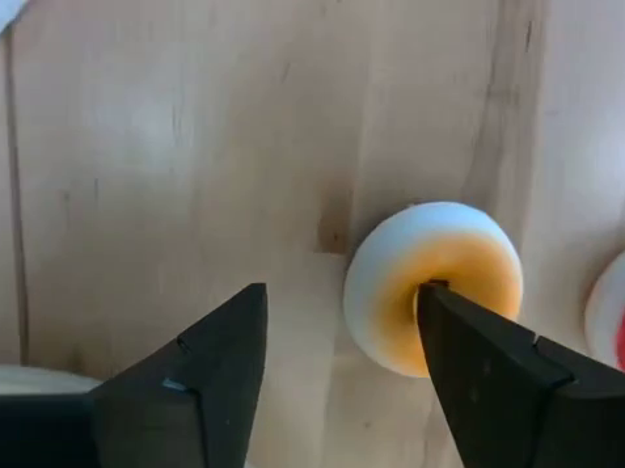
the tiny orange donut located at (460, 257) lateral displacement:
Right by 3 centimeters.
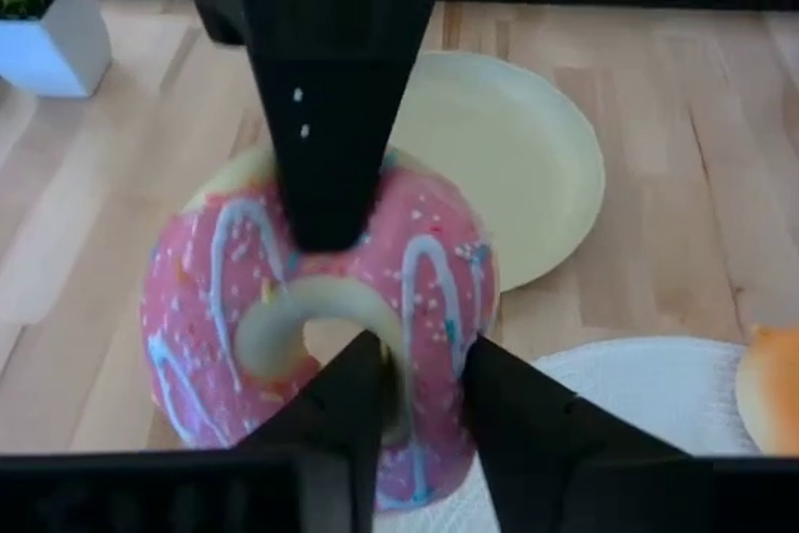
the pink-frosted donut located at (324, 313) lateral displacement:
Left by 2 centimeters.
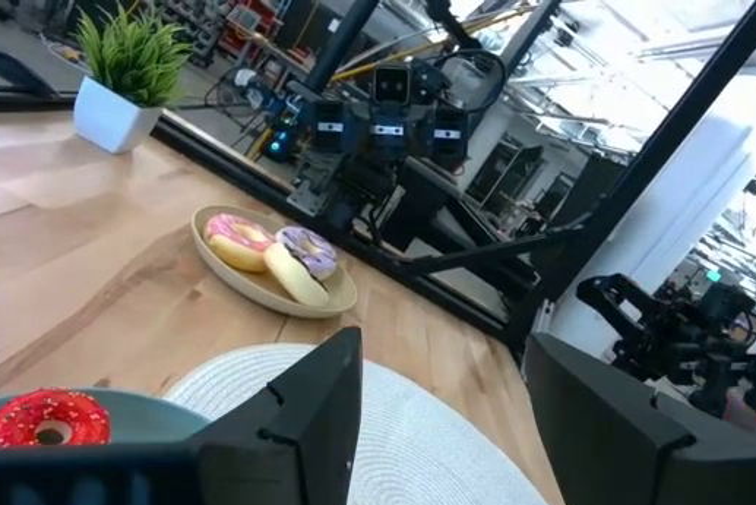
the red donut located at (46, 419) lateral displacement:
Left by 17 centimeters.
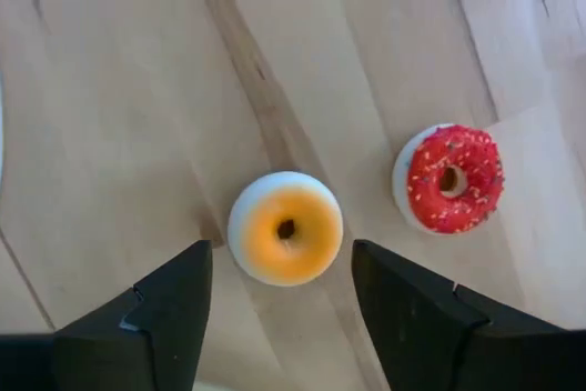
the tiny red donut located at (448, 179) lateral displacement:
Right by 7 centimeters.
